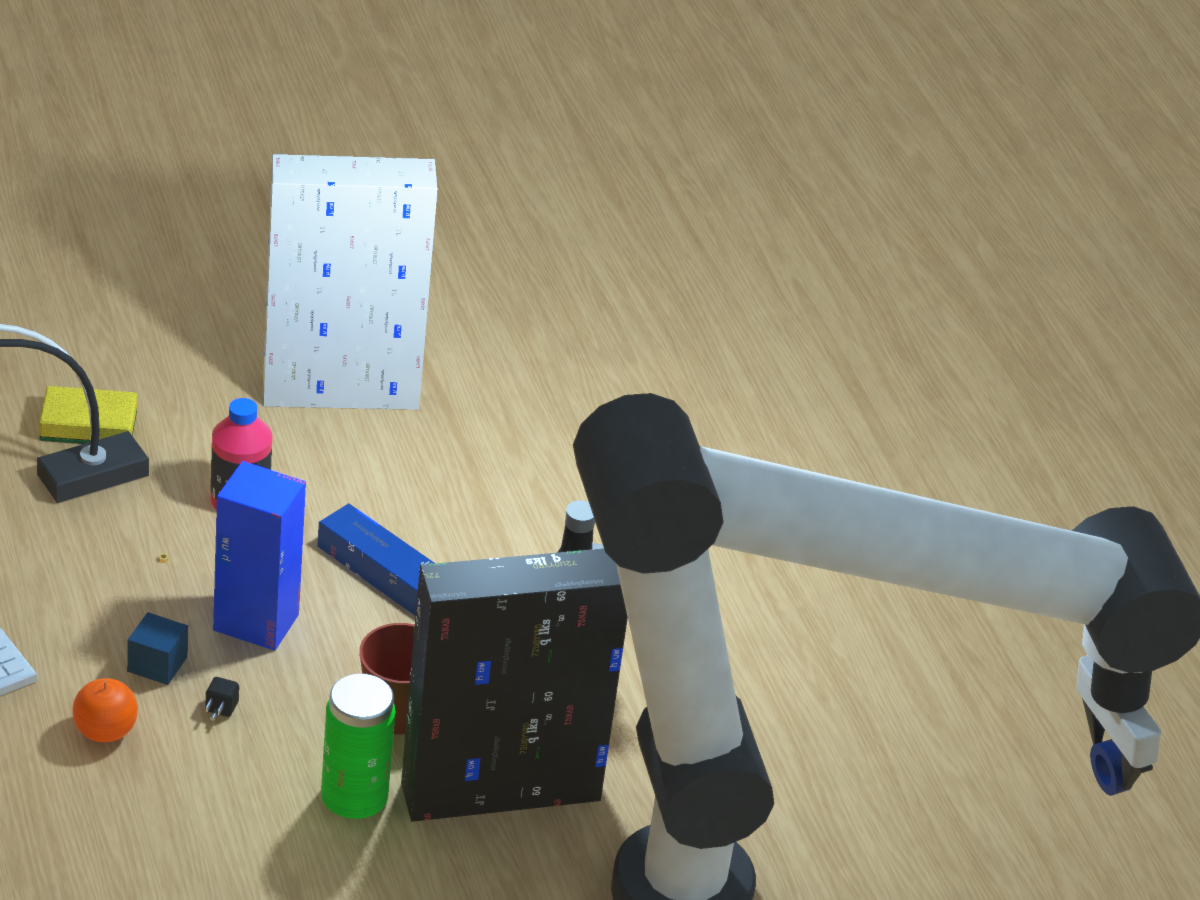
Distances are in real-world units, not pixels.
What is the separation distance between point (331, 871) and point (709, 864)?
1.212 feet

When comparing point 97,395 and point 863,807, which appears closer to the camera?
point 863,807

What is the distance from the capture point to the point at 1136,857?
309.0 cm

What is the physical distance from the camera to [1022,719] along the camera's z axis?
127.01 inches

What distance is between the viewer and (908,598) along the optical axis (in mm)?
3354

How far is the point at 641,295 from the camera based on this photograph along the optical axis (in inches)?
146.70

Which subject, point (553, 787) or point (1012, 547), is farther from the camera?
point (553, 787)

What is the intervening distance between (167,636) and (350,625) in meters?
0.208

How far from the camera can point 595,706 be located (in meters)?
2.980

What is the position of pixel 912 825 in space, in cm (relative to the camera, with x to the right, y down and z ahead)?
(31.6, 37.9, 309.2)

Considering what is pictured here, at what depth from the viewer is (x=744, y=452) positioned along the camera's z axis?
3517 millimetres

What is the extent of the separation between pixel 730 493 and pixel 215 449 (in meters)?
0.866

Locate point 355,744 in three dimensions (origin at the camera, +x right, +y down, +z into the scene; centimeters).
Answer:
(-23.5, 28.4, 294.7)

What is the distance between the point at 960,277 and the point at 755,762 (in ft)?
3.802

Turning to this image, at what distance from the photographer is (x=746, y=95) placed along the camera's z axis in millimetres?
4090

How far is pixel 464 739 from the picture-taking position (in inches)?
116.78
